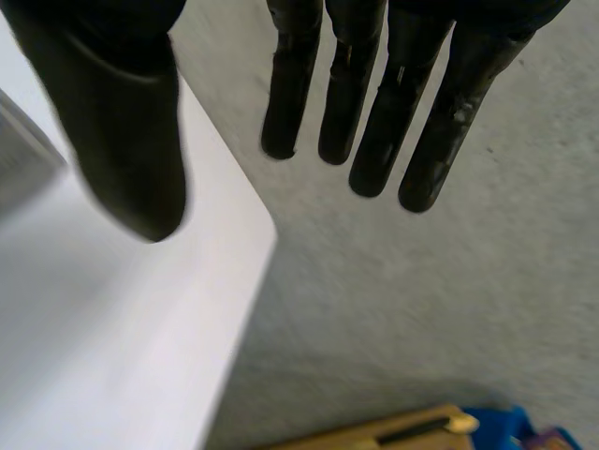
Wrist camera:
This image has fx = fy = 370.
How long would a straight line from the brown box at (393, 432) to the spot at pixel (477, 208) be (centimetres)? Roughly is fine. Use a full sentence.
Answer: In the real scene, the brown box at (393, 432) and the spot at pixel (477, 208) are separated by 54 centimetres, point to point.
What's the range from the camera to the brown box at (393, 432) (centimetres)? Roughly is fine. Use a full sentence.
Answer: The brown box at (393, 432) is at a depth of 82 centimetres.
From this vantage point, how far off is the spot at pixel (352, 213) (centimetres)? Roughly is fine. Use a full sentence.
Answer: From where the picture was taken, the spot at pixel (352, 213) is about 67 centimetres away.
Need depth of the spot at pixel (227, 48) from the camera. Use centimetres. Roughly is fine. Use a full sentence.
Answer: Relative to the camera, the spot at pixel (227, 48) sits at a depth of 58 centimetres.
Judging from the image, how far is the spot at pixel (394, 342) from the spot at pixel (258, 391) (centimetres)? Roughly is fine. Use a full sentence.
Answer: distance from the spot at pixel (394, 342) to the spot at pixel (258, 391) is roughly 38 centimetres
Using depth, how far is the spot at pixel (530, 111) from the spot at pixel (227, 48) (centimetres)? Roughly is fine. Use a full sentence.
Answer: The spot at pixel (530, 111) and the spot at pixel (227, 48) are 47 centimetres apart.
